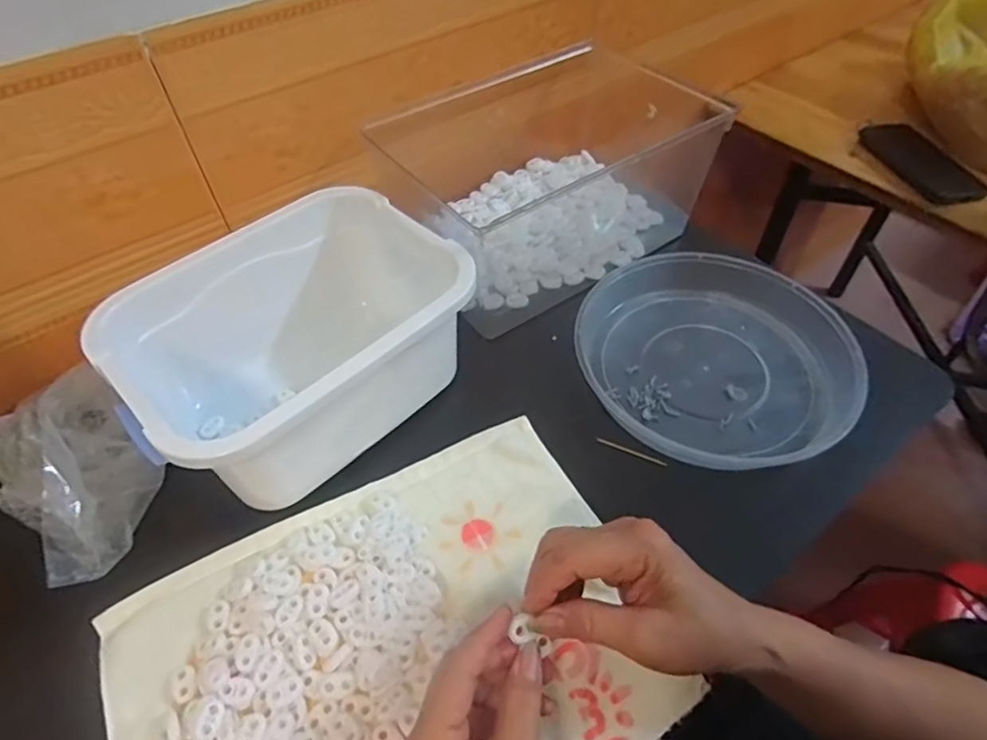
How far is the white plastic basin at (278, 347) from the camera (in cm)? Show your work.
Opposite edges: (164, 459), (456, 243)
Actual span ≈ 29.2 cm
Span in pixels = √((456 - 164)² + (459 - 243)²) = 363 px
Focal length ≈ 580 px
Depth = focal length · actual span / span in pixels = 580 · 29.2 / 363 = 46.7 cm
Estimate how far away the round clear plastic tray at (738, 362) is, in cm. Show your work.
Opposite edges: (577, 360), (866, 360)
Actual span ≈ 25.3 cm
Span in pixels = 866 - 577 = 289 px
Depth = focal length · actual span / span in pixels = 580 · 25.3 / 289 = 50.8 cm
